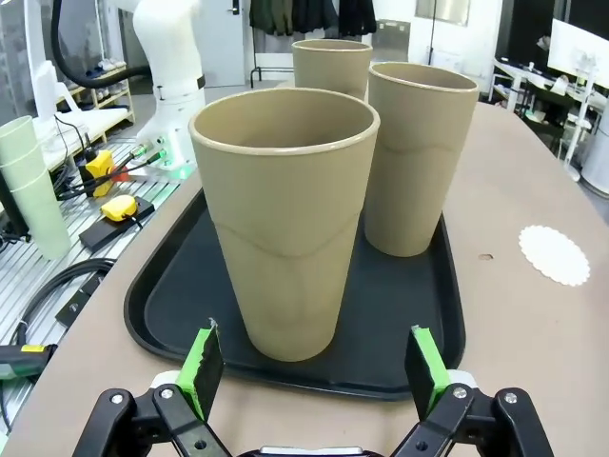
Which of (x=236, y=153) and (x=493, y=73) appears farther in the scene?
(x=493, y=73)

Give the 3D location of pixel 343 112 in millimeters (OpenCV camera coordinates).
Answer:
(20, -68, 175)

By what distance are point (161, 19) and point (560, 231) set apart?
0.696 metres

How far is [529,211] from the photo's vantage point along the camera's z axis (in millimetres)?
374

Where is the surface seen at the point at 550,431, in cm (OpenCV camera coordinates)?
(17.3, 13.5, 17.1)

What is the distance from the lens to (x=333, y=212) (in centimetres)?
14.5

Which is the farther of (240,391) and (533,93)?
(533,93)

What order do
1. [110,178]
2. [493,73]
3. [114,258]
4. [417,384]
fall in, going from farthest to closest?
[493,73]
[110,178]
[114,258]
[417,384]

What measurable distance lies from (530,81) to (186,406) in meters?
2.874

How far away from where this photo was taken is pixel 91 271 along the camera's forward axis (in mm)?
484

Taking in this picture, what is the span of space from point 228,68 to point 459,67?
8.654 ft

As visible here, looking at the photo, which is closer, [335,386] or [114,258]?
[335,386]

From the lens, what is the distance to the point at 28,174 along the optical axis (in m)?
0.406

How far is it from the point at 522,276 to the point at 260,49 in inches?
164.00

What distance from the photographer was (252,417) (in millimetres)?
197

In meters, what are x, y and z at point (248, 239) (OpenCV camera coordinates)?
(-0.025, 0.000, 0.150)

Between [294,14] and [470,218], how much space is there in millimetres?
3620

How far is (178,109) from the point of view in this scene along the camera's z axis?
2.141ft

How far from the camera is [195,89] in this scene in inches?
25.44

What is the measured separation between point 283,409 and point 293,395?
12 mm

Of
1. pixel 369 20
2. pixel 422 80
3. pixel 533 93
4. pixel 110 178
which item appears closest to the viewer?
pixel 422 80

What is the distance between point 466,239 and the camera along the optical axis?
1.090 feet

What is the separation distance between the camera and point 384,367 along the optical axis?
22.2cm
